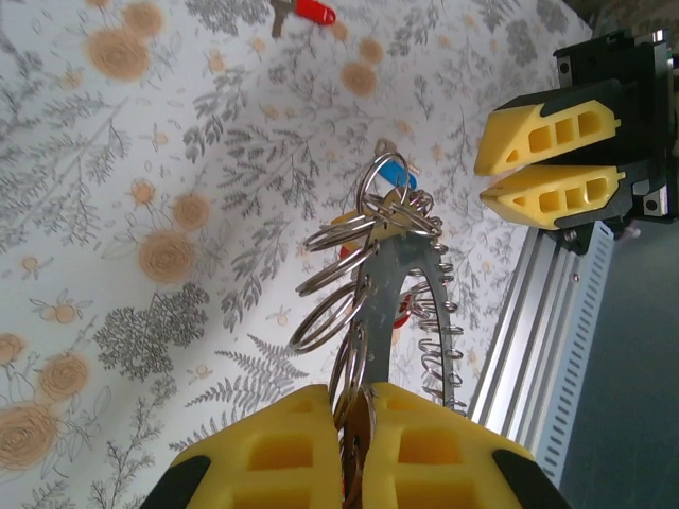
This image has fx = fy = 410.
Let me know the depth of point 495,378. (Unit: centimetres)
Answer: Around 42.0 centimetres.
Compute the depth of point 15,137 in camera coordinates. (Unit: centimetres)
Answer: Around 29.7 centimetres.
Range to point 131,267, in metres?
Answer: Around 0.310 metres.
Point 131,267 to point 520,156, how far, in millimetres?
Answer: Around 276 millimetres.
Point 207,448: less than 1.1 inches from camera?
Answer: No.
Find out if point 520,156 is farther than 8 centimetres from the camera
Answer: Yes.
